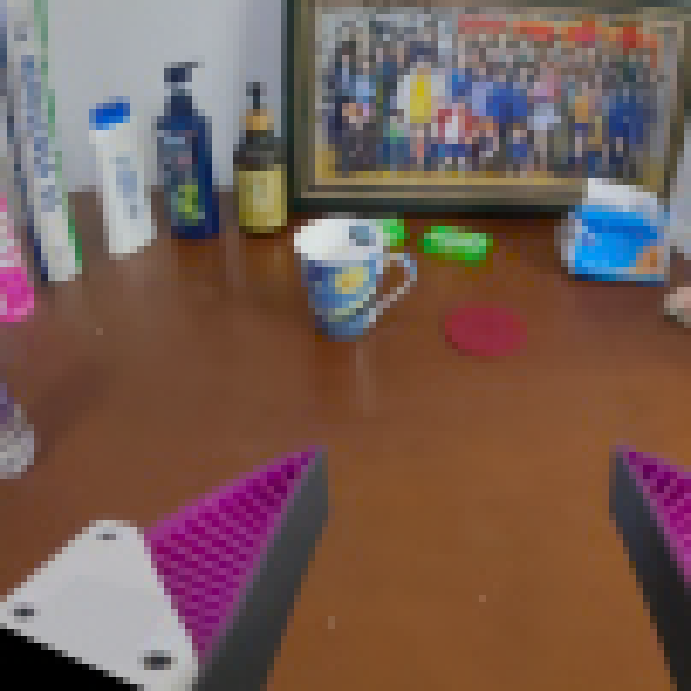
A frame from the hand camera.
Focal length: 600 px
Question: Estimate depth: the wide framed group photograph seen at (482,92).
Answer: Approximately 75.2cm.

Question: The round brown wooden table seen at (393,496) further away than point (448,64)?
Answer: No.

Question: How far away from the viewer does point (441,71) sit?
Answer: Approximately 74.3cm.

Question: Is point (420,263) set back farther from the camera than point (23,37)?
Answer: Yes.

